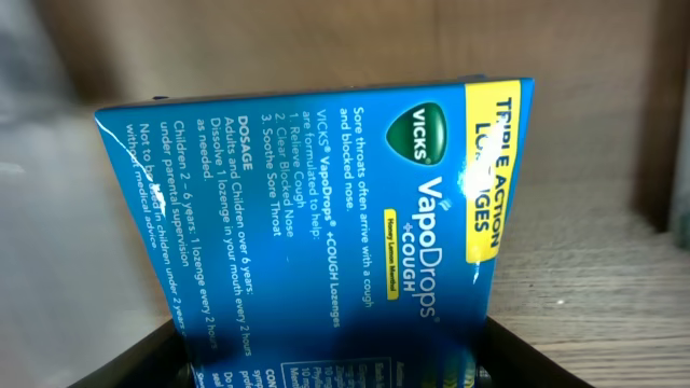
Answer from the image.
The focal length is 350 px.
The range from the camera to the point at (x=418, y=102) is 6.3 cm.
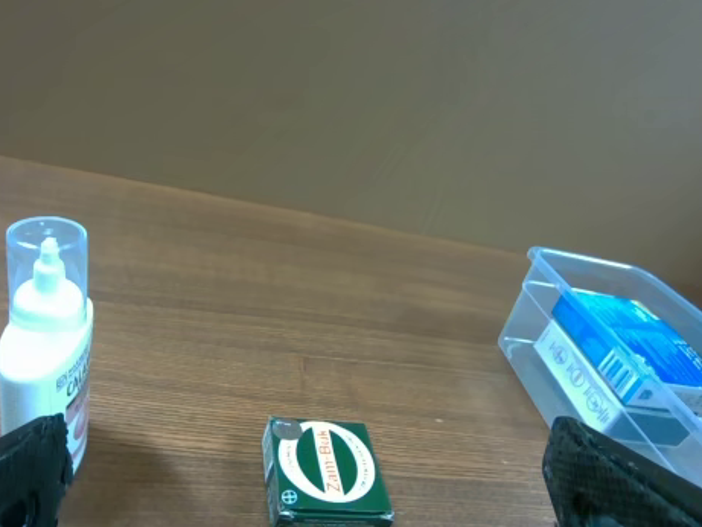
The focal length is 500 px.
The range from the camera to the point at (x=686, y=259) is 76.1 cm.
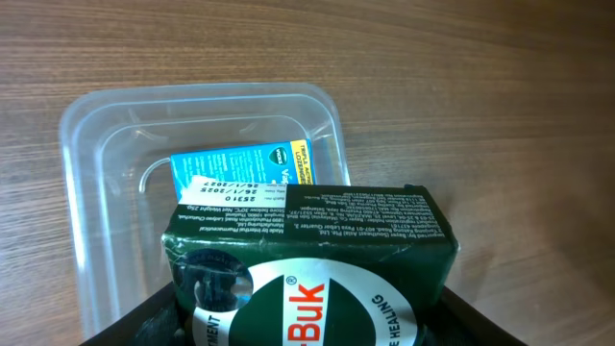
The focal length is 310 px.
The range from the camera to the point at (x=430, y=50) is 34.3 cm.
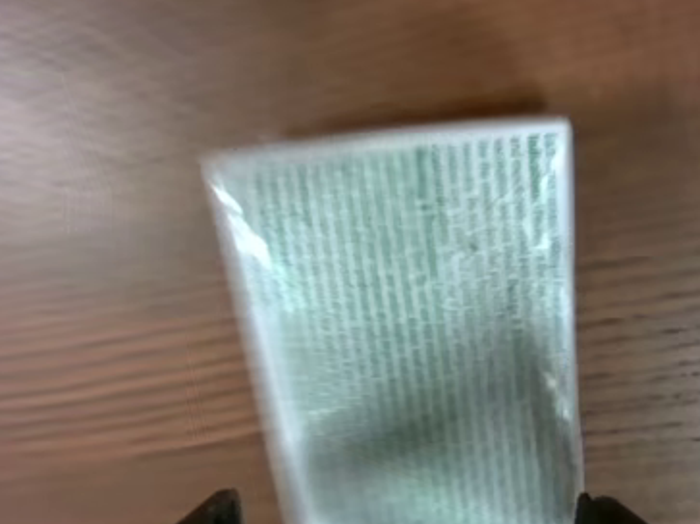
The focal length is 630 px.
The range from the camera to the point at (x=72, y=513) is 15.4 cm.
